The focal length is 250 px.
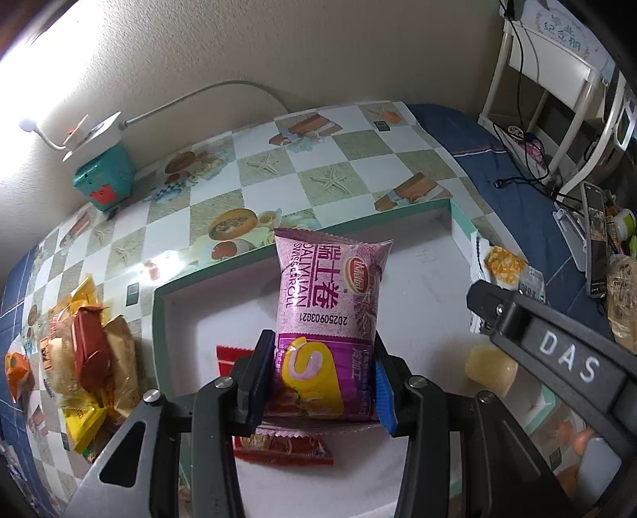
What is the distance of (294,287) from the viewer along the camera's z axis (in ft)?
0.340

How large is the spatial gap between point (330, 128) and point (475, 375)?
1.133ft

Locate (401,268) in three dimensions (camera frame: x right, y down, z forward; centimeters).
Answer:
(7.6, -0.5, 21.0)

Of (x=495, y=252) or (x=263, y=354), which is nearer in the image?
(x=263, y=354)

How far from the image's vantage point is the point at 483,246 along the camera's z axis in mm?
129

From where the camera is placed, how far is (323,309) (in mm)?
96

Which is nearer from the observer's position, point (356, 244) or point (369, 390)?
point (369, 390)

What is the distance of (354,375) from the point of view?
8.7 cm

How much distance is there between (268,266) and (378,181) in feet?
0.524

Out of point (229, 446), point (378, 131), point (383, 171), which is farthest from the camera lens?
point (378, 131)

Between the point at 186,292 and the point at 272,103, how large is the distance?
1.031 feet

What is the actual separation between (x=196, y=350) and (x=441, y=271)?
0.229 m

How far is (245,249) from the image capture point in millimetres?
226

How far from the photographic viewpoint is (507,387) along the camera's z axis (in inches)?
4.84

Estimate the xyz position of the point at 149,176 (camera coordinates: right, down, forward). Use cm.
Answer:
(-26.6, -15.4, 29.8)

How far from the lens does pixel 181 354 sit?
0.177 m

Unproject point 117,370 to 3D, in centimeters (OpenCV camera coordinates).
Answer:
(-16.4, 7.9, 13.8)

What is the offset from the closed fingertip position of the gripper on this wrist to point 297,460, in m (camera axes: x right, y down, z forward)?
(-0.013, 0.092, 0.000)

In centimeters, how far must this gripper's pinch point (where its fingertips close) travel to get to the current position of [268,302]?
8.1

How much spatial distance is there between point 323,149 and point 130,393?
339 mm

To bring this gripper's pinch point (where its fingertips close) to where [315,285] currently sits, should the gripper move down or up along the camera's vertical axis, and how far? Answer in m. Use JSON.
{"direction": "up", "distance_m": 0.030}

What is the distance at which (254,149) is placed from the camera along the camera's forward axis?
0.297 metres

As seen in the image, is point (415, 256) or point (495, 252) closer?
point (495, 252)

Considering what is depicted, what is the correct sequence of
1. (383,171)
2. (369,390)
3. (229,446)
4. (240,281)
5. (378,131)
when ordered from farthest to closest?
1. (378,131)
2. (383,171)
3. (240,281)
4. (369,390)
5. (229,446)

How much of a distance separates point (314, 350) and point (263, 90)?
1.236 ft

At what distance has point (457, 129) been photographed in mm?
333

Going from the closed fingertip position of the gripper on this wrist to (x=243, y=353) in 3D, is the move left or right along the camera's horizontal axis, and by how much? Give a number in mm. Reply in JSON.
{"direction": "left", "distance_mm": 48}
